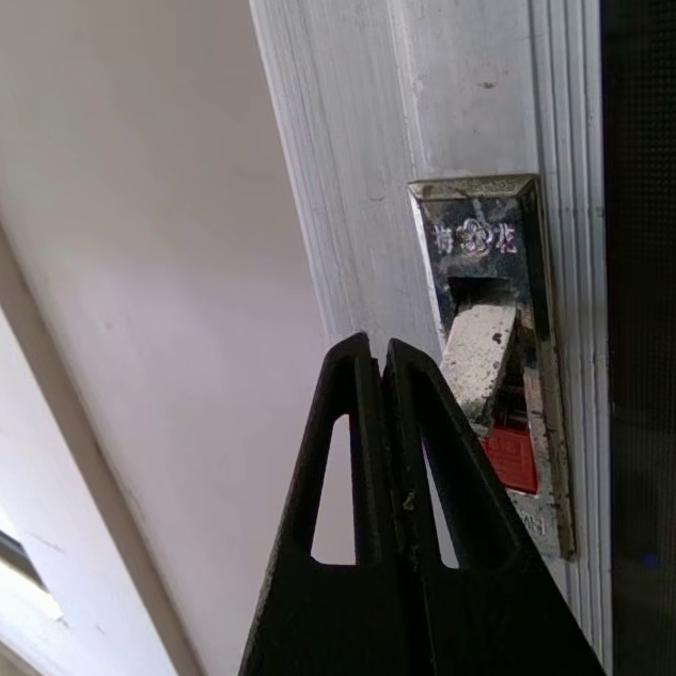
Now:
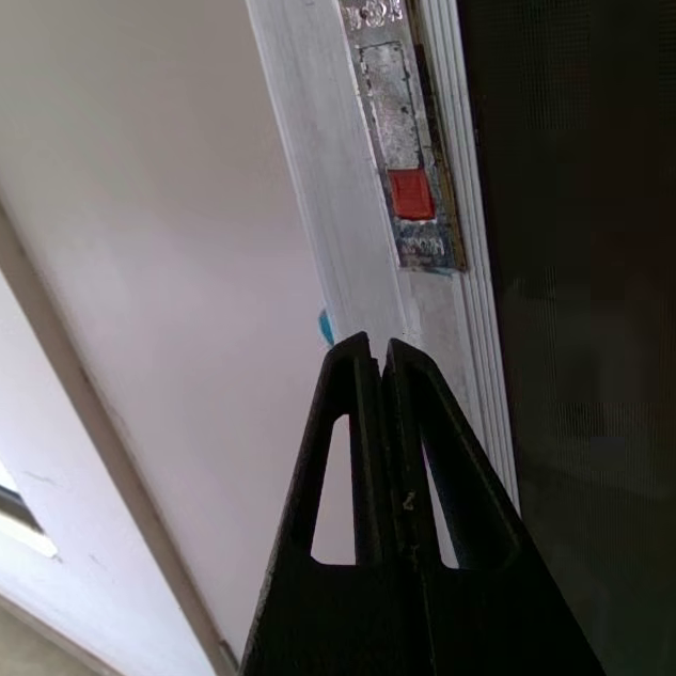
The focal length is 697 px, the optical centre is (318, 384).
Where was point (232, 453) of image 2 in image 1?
[248, 549]
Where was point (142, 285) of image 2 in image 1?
[161, 372]
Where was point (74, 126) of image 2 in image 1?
[98, 208]
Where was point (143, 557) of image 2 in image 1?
[150, 637]
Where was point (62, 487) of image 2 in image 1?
[70, 557]
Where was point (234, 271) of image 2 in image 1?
[259, 371]
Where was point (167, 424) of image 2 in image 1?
[181, 510]
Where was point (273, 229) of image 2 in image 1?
[304, 334]
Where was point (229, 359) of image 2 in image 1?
[249, 457]
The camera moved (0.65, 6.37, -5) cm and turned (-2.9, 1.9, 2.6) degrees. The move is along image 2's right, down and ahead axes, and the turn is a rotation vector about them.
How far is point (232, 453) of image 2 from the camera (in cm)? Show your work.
Match in image 1: (248, 549)
Lens distortion: small
With the camera's turn undone = (248, 549) rotated by (2.9, -1.9, -2.6) degrees = (232, 516)
Shift in y = 516 - 453 = 63 px
Pixels from centre = 516 - 384 = 132 px
Depth = (focal length * move down - pixels from centre * move ahead) / shift = (697 * 6.37 - 132 * (-5)) / 63 = (4439.89 - (-660)) / 63 = 5099.89 / 63 = 81.0 cm
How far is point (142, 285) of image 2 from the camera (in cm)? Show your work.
Match in image 1: (161, 372)
Lens distortion: small
With the camera's turn undone = (161, 372) rotated by (2.9, -1.9, -2.6) degrees = (135, 344)
Shift in y = 344 - 285 = 59 px
Pixels from centre = 344 - 384 = -40 px
Depth = (focal length * move down - pixels from centre * move ahead) / shift = (697 * 6.37 - (-40) * (-5)) / 59 = (4439.89 - 200) / 59 = 4239.89 / 59 = 71.9 cm
